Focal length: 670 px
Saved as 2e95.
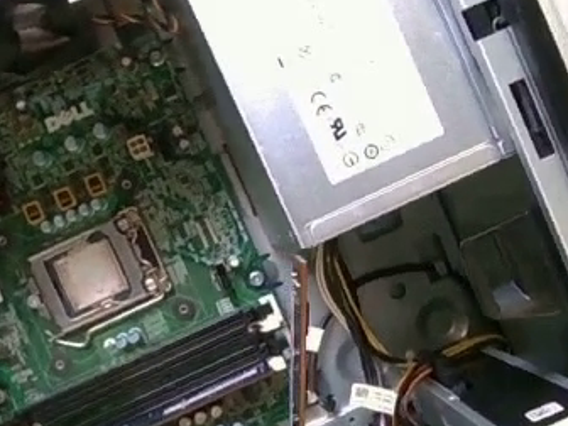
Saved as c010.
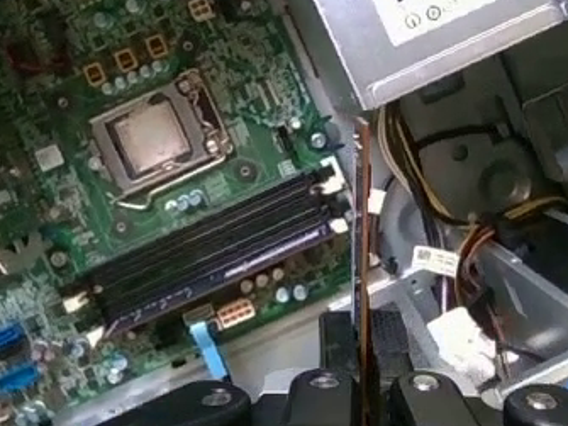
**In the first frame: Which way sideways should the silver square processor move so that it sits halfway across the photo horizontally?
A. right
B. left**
A. right

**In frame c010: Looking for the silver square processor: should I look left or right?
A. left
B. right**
A. left

